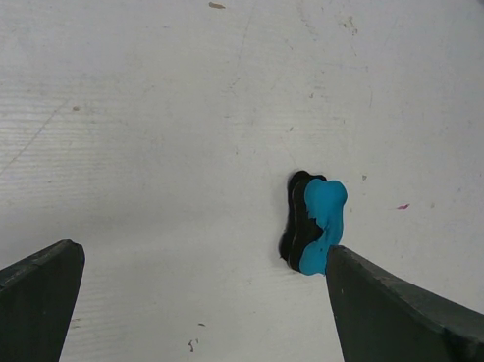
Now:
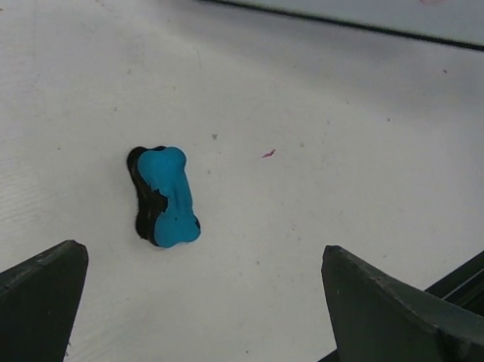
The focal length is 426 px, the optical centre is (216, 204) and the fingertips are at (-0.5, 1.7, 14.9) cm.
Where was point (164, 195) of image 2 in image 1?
[319, 226]
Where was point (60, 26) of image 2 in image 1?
[267, 36]
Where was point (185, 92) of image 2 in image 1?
[351, 128]
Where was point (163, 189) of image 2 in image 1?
[320, 220]
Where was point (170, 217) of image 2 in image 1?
[317, 247]
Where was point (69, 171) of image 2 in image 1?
[239, 177]
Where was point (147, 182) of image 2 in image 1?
[307, 209]
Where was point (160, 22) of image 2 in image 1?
[348, 54]
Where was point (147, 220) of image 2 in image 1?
[292, 242]
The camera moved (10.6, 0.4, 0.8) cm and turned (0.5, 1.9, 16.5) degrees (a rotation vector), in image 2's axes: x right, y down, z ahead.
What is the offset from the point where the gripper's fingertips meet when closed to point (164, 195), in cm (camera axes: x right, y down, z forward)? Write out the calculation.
Match in image 1: (319, 226)
Lens distortion: small
Without the rotation = (319, 226) rotated by (-0.5, -1.9, -16.5) degrees = (307, 202)
Disparity in x = 307 - 164 = 143 px
Pixels from centre = 307 - 216 = 91 px
Depth = (focal length * move right - pixels from centre * move ahead) / disparity = (426 * 10.6 - 91 * 0.8) / 143 = (4515.6 - 72.8) / 143 = 4442.8 / 143 = 31.1 cm
Right of the camera = (x - centre x) * depth / focal length = (164 - 216) * 31.1 / 426 = -3.8 cm
Down from the camera = (y - centre y) * depth / focal length = (195 - 204) * 31.1 / 426 = -0.7 cm
From the fingertips = (right, down, depth) - fingertips = (-3.8, -0.7, 31.1) - (-0.5, 1.7, 14.9) = (-3.3, -2.4, 16.2) cm
Would closing now pinch that exact spot? no
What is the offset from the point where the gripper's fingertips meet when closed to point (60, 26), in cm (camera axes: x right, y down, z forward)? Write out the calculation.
Match in image 1: (267, 36)
Lens distortion: small
Without the rotation = (267, 36) rotated by (-0.5, -1.9, -16.5) degrees = (204, 35)
Disparity in x = 204 - 60 = 144 px
Pixels from centre = 204 - 216 = -12 px
Depth = (focal length * move right - pixels from centre * move ahead) / disparity = (426 * 10.6 - (-12) * 0.8) / 144 = (4515.6 - (-9.6)) / 144 = 4525.2 / 144 = 31.4 cm
Right of the camera: about -11.7 cm
Down from the camera: about -13.3 cm
From the fingertips = (right, down, depth) - fingertips = (-11.7, -13.3, 31.4) - (-0.5, 1.7, 14.9) = (-11.2, -15.0, 16.5) cm
Would closing now pinch that exact spot? no
